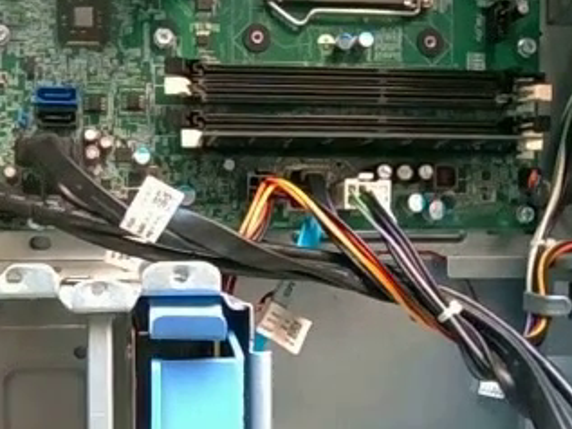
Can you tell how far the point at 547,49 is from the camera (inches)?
Close to 13.6 in.
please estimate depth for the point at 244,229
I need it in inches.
Maybe 10.2 in.
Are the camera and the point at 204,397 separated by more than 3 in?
yep
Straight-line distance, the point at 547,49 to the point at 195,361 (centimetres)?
Straight line: 25.7 cm.
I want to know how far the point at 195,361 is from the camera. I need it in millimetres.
Roughly 154 mm from the viewpoint.
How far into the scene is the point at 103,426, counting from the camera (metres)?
Somewhere near 0.151 m.
